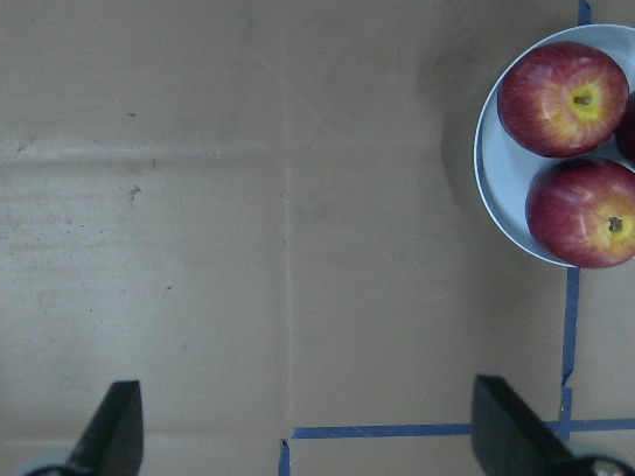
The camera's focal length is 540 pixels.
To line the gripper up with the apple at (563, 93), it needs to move 0.180 m right.
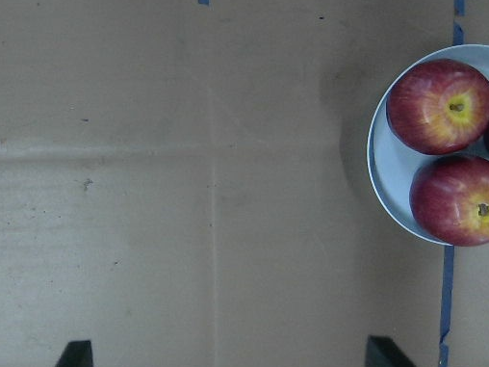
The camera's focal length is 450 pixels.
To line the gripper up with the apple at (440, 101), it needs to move 0.180 m right.
